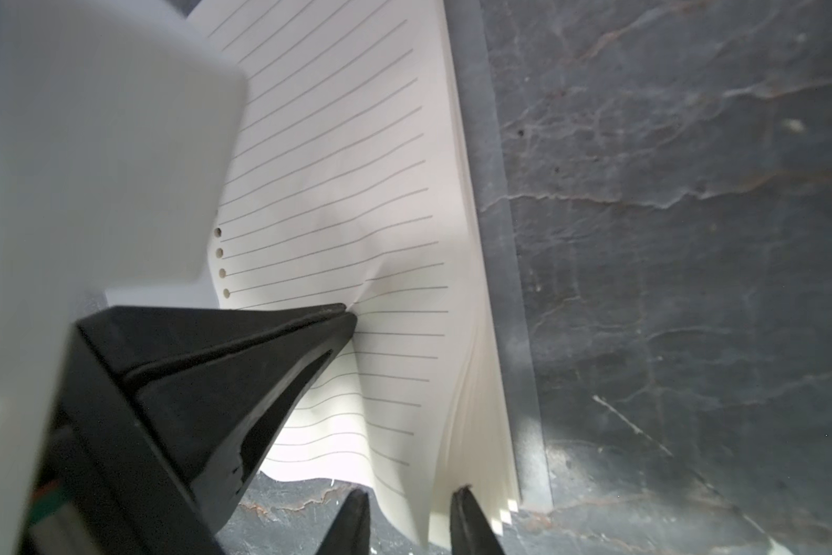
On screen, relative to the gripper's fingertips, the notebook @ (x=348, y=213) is higher.
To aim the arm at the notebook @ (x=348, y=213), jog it 0.025m left and 0.057m up.
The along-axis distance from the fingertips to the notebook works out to 0.073m.
